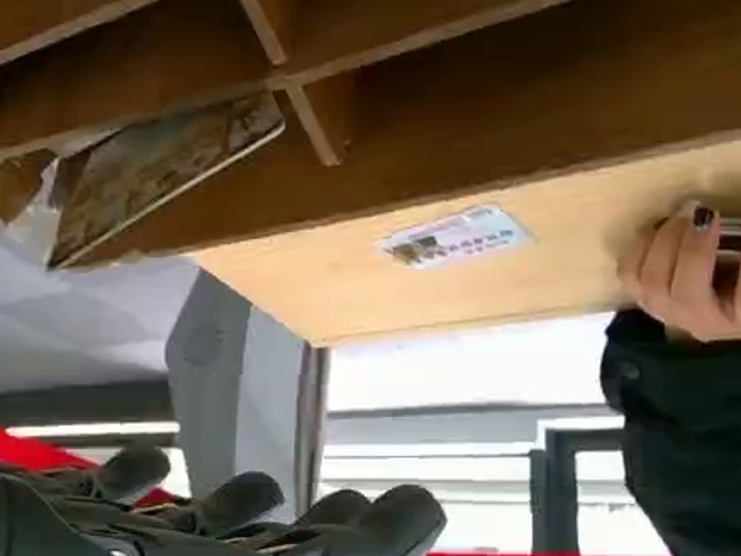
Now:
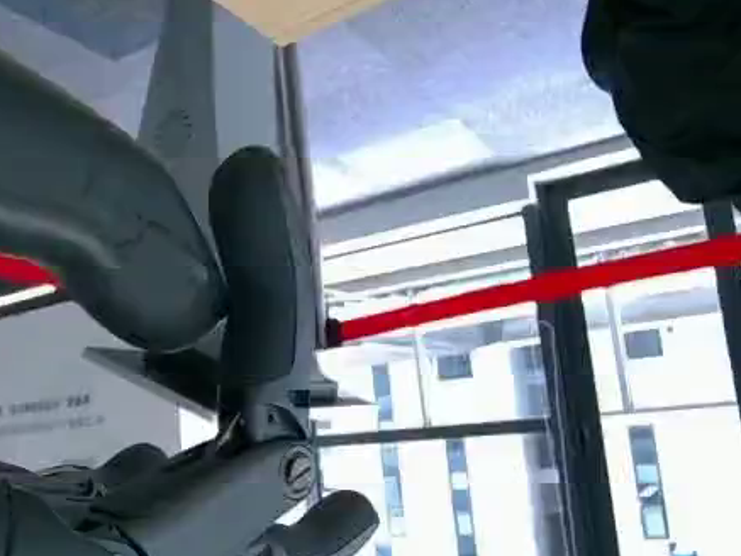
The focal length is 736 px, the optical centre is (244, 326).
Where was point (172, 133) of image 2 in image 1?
[202, 343]
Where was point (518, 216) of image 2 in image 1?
[525, 456]
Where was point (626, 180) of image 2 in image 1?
hidden
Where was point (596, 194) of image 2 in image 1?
[602, 449]
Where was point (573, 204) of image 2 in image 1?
[580, 454]
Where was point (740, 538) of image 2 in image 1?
out of view
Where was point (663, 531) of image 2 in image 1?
out of view
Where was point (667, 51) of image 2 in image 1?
[675, 451]
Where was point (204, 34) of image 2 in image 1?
hidden
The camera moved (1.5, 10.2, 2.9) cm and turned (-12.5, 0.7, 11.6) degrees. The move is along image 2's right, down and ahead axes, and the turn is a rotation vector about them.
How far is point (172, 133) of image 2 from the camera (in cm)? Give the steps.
In image 1: (202, 343)
Lens distortion: small
With the camera's turn undone = (202, 343) rotated by (12.5, -0.7, -11.6) degrees = (180, 191)
Disparity in y = 191 - 133 = 58 px
Pixels from centre = 191 - 326 = -135 px
Depth = (focal length * move down - pixels from centre * move ahead) / disparity = (736 * 10.2 - (-135) * 2.9) / 58 = (7507.2 - (-391.5)) / 58 = 7898.7 / 58 = 136.2 cm
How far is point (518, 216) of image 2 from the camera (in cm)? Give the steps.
In image 1: (525, 456)
Lens distortion: small
With the camera's turn undone = (525, 456) rotated by (12.5, -0.7, -11.6) degrees = (517, 238)
Disparity in y = 238 - 216 = 22 px
Pixels from centre = 238 - 326 = -88 px
Depth = (focal length * move down - pixels from centre * move ahead) / disparity = (736 * 10.2 - (-88) * 2.9) / 22 = (7507.2 - (-255.2)) / 22 = 7762.4 / 22 = 352.8 cm
